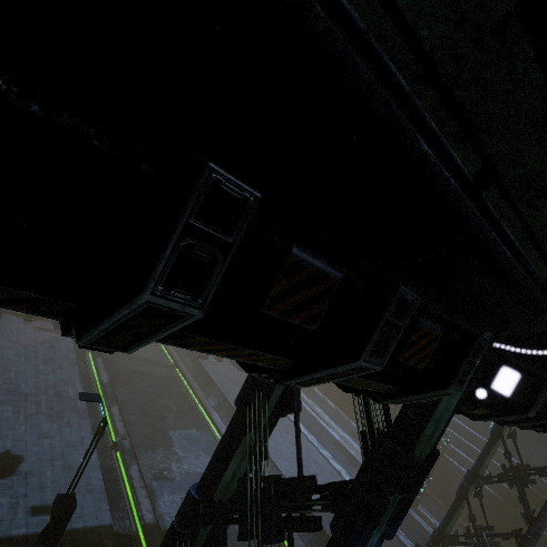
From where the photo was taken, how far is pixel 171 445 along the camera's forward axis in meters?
19.9

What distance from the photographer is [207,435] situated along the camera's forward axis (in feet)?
73.8

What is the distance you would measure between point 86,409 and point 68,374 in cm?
314

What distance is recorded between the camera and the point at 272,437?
77.7ft

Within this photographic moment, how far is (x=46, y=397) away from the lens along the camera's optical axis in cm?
1743

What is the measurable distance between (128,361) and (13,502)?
15587mm

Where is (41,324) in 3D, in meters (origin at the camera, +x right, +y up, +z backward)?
(-15.05, -3.43, -24.08)

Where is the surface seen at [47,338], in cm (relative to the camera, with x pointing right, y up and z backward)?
(-1392, -408, -2277)

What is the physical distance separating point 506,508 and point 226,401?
68.3ft

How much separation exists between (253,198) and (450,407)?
406cm

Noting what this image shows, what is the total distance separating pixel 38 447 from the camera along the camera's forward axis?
1436 cm

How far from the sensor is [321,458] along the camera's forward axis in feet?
78.6

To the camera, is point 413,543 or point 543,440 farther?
point 543,440

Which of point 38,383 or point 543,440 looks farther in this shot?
point 543,440

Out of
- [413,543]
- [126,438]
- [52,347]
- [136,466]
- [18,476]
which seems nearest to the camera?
[18,476]

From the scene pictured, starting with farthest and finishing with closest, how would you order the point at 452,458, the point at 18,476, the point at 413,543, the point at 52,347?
the point at 452,458 > the point at 52,347 > the point at 413,543 > the point at 18,476

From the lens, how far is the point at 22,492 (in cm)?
1223

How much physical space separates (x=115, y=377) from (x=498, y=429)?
73.2ft

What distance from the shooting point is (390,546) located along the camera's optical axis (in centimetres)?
1812

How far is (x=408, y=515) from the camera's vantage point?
22.0 meters

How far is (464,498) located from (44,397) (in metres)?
19.5

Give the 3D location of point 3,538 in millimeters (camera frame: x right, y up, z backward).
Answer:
(-7863, -7803, -10599)

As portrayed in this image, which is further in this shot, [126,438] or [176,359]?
[176,359]
